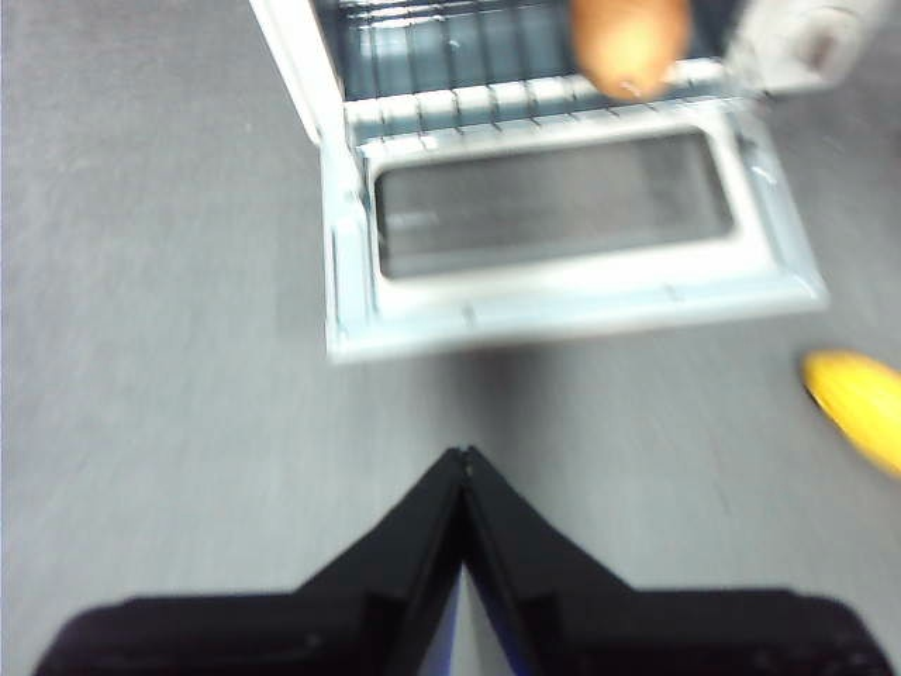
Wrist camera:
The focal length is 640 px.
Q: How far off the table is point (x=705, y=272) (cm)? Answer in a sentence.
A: It's 4.4 centimeters up.
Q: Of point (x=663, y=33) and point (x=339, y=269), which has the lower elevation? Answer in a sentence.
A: Point (x=339, y=269) is lower.
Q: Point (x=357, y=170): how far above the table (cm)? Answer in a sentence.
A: It's 4.4 centimeters up.
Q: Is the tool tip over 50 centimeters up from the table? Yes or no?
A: No
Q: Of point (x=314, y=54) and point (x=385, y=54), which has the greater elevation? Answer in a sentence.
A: Point (x=314, y=54) is higher.
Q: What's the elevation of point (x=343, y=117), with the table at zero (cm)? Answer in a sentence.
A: It's 5.2 centimeters up.
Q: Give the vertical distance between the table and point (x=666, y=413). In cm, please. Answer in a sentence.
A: Its height is 0.0 centimeters.
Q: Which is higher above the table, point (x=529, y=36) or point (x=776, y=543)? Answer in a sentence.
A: It's point (x=529, y=36).
